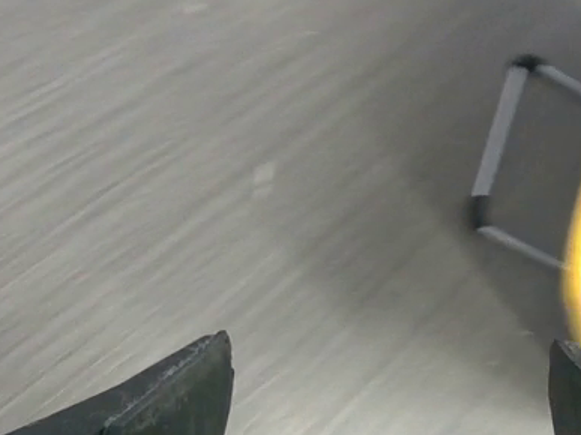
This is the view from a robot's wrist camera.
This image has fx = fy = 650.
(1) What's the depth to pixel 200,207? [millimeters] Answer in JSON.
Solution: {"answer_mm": 426}
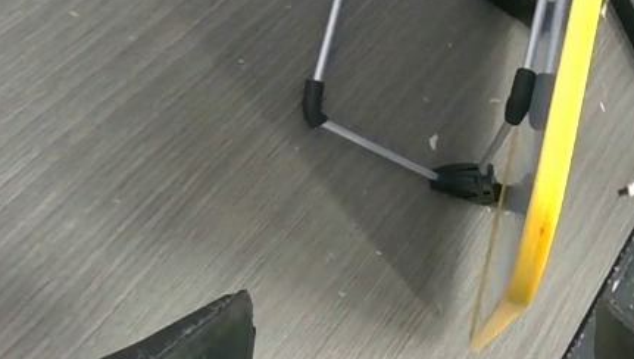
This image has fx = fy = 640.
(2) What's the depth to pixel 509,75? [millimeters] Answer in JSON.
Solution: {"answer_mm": 447}
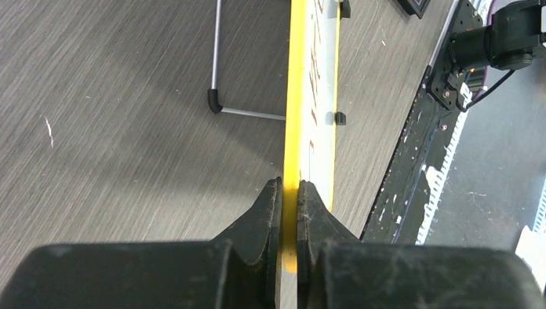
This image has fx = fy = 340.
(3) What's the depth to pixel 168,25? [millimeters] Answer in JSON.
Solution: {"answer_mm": 337}
